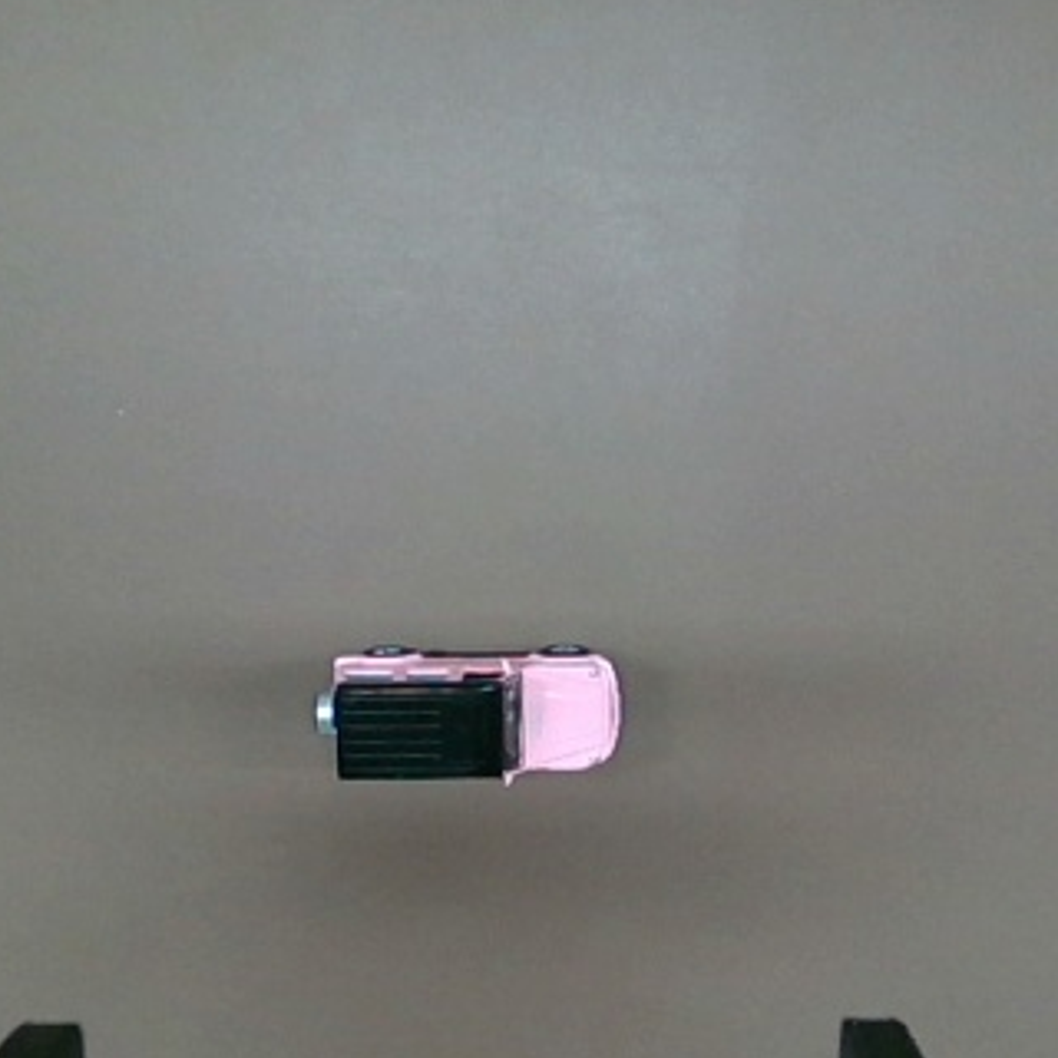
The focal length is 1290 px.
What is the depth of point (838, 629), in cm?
59.3
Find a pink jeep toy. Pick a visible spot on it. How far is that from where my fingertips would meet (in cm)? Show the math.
Where the fingertips would meet: pixel (465, 1047), depth: about 16.4 cm
Pink jeep toy: pixel (408, 712), depth: about 53.8 cm
Forward = object depth - fingertip depth = 53.8 - 16.4 = 37.4 cm
Right of the fingertips: about -4.7 cm
Down from the fingertips: about 0.0 cm
Total distance = sqrt(forward^2 + right^2 + down^2) = sqrt(37.4^2 + (-4.7)^2 + 0.0^2) = 37.7 cm
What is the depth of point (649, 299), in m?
0.575
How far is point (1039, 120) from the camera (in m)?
0.567
